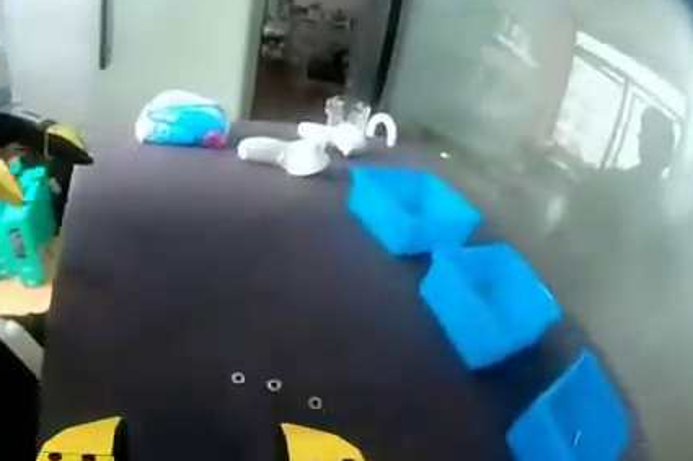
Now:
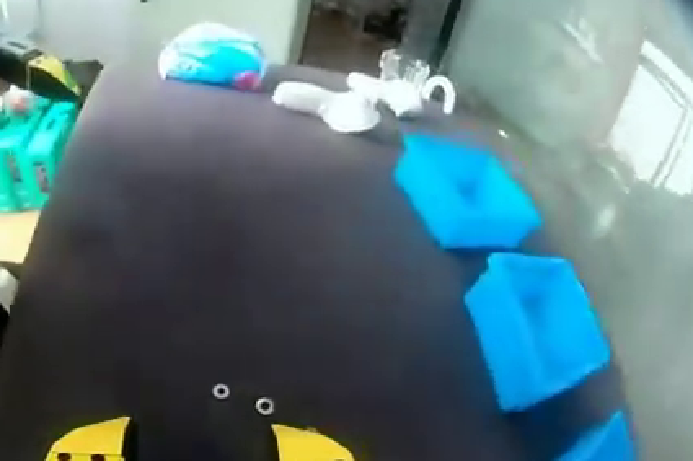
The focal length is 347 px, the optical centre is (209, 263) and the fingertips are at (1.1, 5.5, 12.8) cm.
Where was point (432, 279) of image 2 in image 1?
[390, 280]
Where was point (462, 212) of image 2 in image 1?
[408, 222]
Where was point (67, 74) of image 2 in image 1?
[80, 140]
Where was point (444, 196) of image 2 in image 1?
[391, 212]
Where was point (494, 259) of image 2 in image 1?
[439, 252]
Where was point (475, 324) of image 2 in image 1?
[433, 309]
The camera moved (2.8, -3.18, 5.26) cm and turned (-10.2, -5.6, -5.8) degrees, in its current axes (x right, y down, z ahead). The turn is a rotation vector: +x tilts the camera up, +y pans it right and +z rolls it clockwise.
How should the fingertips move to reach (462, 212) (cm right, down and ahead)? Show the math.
Match in image 1: (408, 222)
Lens distortion: too large to triangulate
Depth: about 24.0 cm
Right of the camera: about 21.9 cm
Down from the camera: about -4.4 cm
Offset = (right, down, depth) - fingertips = (21.9, -4.4, 24.0) - (1.1, 5.5, 12.8) = (20.8, -9.9, 11.2) cm
Between the fingers? no
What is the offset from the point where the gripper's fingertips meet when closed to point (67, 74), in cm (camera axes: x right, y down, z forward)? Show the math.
Match in image 1: (80, 140)
Lens distortion: too large to triangulate
Depth: about 20.0 cm
Right of the camera: about -9.9 cm
Down from the camera: about -13.2 cm
Offset = (right, down, depth) - fingertips = (-9.9, -13.2, 20.0) - (1.1, 5.5, 12.8) = (-11.0, -18.7, 7.2) cm
Between the fingers? no
